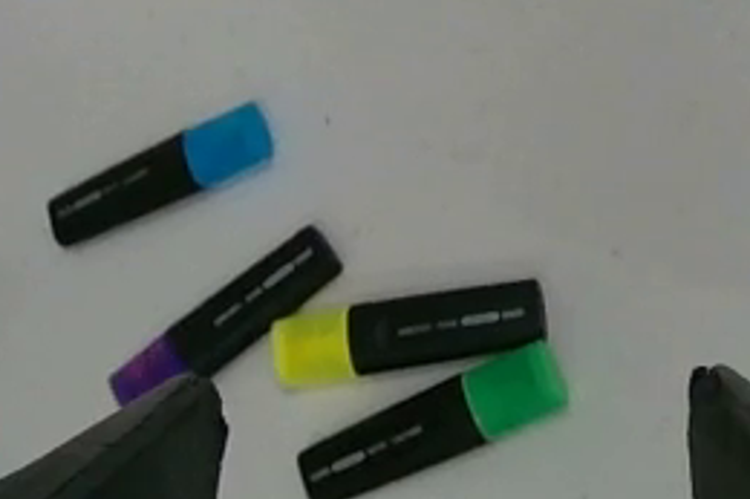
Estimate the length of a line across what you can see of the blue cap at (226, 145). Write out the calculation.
True span ≈ 3.6 cm
Endpoints: (187, 165), (267, 125)
Apparent span = √((267 − 187)² + (165 − 125)²) = 89 px
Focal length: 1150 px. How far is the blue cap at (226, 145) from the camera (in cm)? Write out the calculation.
Depth = focal length × true span / apparent span = 1150 × 3.6 / 89 = 46.5 cm
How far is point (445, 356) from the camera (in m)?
0.416
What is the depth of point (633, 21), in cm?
43.1
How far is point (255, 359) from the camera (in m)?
0.450
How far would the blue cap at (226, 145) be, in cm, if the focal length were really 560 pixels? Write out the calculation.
Depth = focal length × true span / apparent span = 560 × 3.6 / 89 = 22.7 cm
